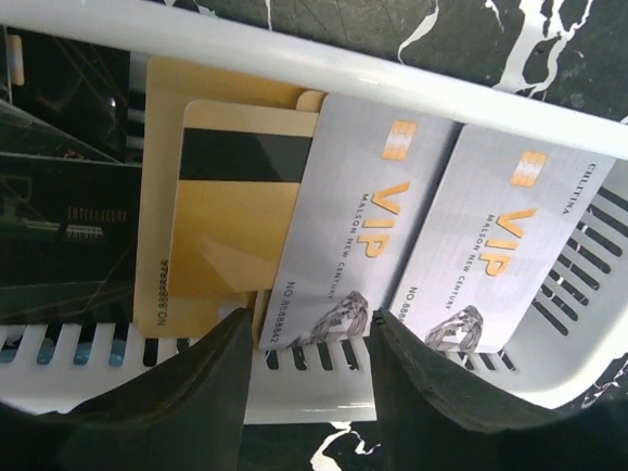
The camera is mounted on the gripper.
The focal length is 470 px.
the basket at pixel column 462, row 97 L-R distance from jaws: 3.4 cm to the right
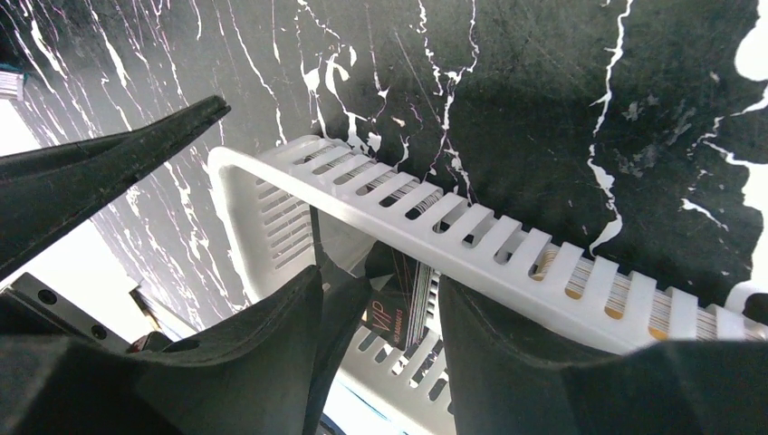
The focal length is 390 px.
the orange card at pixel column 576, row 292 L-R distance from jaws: 5.1 cm to the right
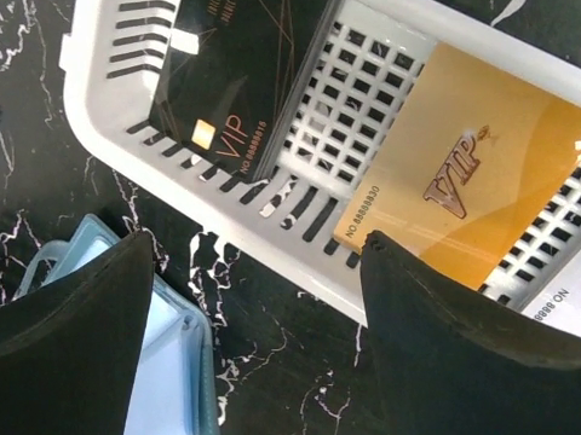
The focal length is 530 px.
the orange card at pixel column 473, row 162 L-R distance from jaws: 7.1 cm to the right
